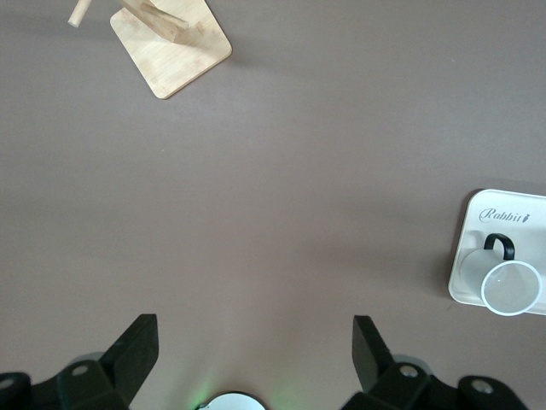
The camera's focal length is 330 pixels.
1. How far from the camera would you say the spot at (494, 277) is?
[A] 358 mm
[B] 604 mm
[B] 604 mm
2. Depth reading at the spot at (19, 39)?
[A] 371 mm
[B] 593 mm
[B] 593 mm
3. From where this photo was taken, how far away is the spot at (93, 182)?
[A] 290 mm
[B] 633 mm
[B] 633 mm
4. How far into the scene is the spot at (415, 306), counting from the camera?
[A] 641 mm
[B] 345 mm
[A] 641 mm
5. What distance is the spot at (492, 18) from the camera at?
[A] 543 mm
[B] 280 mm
[A] 543 mm
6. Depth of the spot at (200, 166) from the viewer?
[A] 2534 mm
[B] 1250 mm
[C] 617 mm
[C] 617 mm
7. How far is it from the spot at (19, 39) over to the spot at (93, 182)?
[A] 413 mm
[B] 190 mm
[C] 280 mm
[C] 280 mm
